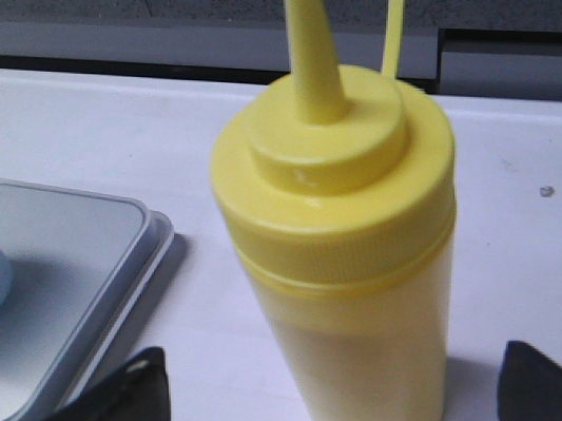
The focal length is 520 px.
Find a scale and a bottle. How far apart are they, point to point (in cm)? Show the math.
Scale: pixel (82, 250), depth ≈ 29.2 cm
Bottle: pixel (333, 168), depth ≈ 11.2 cm
Offset in the image plane ≈ 14.2 cm
Depth offset = 29.2 - 11.2 = 18.0 cm
Total distance = √(offset in the image plane² + depth offset²) = √(14.2² + 18.0²) = 22.9 cm
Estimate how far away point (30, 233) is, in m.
0.307
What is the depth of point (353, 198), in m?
0.116
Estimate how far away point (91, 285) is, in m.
0.276
